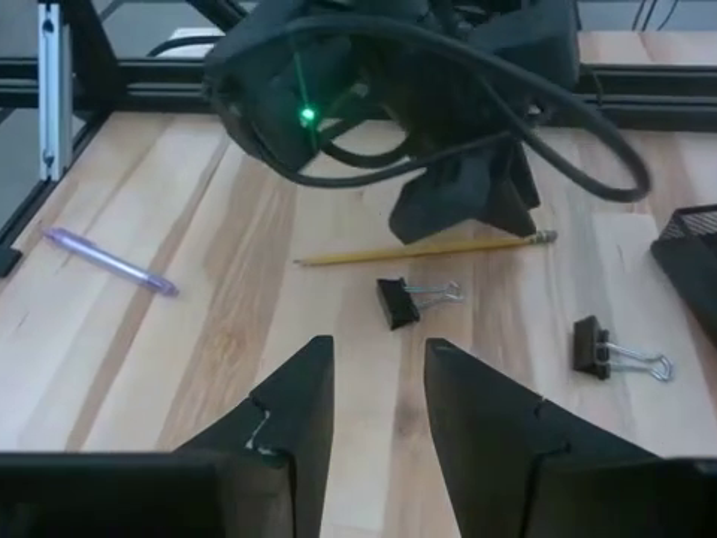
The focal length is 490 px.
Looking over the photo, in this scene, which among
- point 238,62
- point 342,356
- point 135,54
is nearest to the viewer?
point 238,62

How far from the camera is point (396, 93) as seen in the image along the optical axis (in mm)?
269

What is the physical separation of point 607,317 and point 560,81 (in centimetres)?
15.5

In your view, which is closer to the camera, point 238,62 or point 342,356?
point 238,62

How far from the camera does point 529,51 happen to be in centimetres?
24.2

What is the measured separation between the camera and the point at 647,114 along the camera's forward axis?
1.387ft

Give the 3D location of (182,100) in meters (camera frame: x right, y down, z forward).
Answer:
(-0.175, -0.168, 0.476)

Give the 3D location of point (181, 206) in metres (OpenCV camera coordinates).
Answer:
(-0.147, -0.051, 0.396)

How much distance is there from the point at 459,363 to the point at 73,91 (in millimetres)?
508

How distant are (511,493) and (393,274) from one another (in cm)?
27.9

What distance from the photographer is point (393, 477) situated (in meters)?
0.259

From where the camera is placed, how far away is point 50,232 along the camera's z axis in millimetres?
380

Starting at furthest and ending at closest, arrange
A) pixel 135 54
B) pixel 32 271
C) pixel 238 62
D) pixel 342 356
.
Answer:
pixel 135 54 → pixel 32 271 → pixel 342 356 → pixel 238 62

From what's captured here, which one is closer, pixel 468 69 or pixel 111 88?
pixel 468 69

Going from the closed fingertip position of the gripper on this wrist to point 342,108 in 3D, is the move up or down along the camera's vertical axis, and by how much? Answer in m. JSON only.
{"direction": "up", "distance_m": 0.102}

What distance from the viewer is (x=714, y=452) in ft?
0.861

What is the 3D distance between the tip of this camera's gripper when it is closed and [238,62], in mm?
165

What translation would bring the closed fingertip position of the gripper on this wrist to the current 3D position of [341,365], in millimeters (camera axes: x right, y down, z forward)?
(-16, 41, 192)

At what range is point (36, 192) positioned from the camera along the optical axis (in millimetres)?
416

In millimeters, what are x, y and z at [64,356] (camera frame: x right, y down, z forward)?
(-195, 58, 312)

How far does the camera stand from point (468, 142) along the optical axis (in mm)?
274

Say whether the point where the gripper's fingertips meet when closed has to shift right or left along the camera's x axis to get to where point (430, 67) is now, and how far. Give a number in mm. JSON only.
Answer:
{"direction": "right", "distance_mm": 32}

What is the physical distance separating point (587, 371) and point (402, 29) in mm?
217

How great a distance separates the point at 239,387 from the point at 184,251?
0.415 ft

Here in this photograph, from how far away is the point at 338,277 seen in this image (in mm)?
345

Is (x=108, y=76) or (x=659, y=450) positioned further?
(x=108, y=76)

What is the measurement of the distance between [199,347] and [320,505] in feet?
0.812
